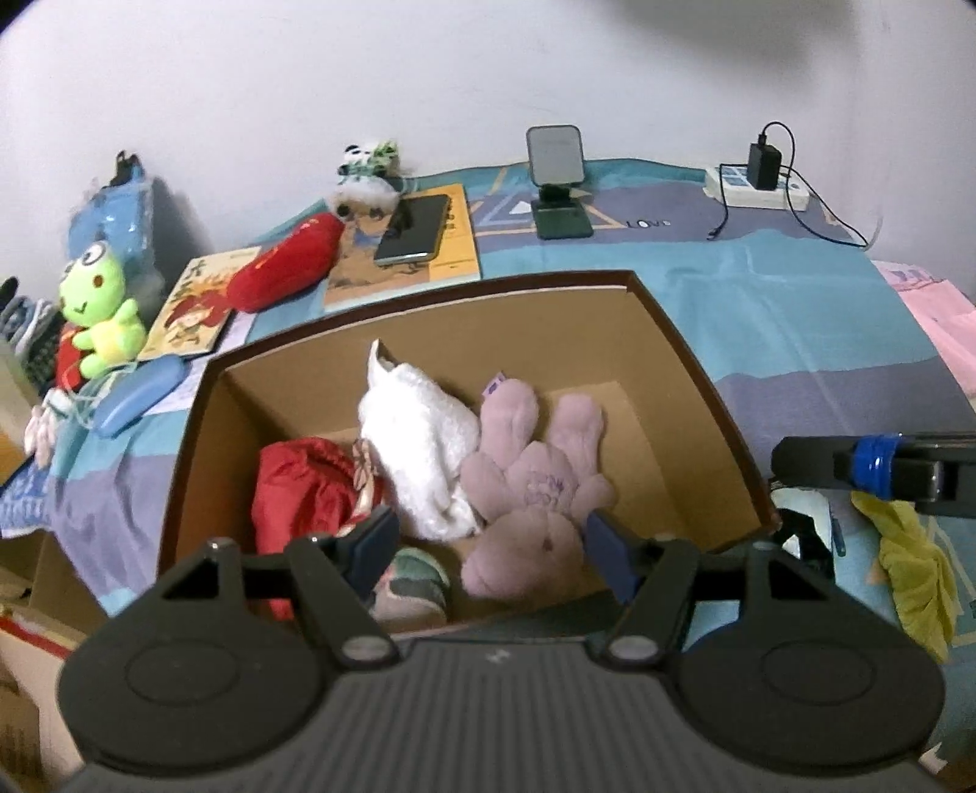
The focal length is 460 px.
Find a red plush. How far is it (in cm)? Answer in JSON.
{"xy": [286, 266], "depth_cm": 47.5}
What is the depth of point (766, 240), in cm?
47.4
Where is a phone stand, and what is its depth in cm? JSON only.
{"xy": [556, 183], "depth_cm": 50.7}
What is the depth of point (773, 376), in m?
0.357
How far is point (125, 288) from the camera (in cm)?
45.0
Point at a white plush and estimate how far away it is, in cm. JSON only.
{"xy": [420, 446], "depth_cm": 26.3}
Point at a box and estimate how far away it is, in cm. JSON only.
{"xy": [690, 366], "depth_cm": 24.1}
